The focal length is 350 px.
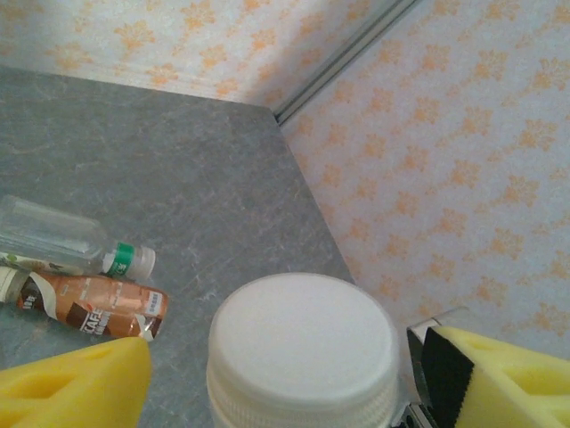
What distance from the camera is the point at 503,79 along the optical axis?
1.920ft

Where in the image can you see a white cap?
(303, 343)

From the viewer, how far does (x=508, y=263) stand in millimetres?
616

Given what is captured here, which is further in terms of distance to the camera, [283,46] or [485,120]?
[283,46]

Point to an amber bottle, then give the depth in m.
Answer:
(89, 303), 0.344 m

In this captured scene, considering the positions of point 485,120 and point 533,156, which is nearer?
point 533,156

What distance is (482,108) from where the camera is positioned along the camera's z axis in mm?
611

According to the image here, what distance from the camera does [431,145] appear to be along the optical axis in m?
0.674

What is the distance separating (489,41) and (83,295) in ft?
2.333

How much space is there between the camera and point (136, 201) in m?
0.490

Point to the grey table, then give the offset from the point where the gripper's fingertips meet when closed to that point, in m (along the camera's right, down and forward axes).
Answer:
(205, 169), offset (-0.132, -0.112, 0.513)

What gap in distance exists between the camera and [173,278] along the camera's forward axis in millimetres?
474

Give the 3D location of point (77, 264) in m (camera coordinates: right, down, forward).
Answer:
(-0.210, 0.051, 0.359)

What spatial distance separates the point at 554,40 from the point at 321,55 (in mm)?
399

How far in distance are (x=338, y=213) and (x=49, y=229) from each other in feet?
1.980

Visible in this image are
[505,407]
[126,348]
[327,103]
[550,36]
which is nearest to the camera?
[505,407]

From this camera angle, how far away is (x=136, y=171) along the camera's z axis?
512 millimetres

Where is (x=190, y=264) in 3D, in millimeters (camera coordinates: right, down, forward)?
(-130, 71, 502)

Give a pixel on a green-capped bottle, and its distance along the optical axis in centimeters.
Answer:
(62,241), 35.4 centimeters

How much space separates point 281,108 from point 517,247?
1.887 feet

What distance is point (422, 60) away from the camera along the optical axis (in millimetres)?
663
